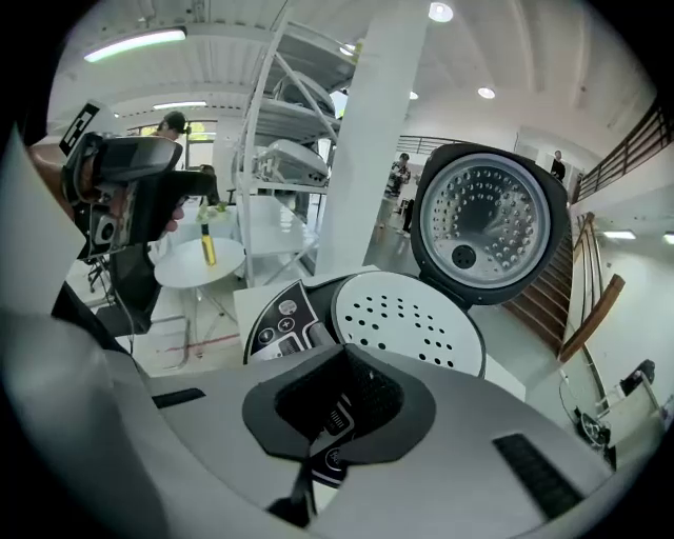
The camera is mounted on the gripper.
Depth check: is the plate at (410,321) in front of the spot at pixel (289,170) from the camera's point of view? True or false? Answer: True.
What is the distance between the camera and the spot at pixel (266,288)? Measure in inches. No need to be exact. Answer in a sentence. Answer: The spot at pixel (266,288) lies at roughly 18 inches from the camera.
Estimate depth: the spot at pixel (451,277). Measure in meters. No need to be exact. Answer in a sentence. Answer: The z-distance from the camera to the spot at pixel (451,277) is 0.29 meters.
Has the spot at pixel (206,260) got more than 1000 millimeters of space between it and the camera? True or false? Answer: False.
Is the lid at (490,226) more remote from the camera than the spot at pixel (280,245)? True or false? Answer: False.
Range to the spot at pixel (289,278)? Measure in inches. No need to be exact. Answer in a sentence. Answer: The depth of the spot at pixel (289,278) is 59 inches.
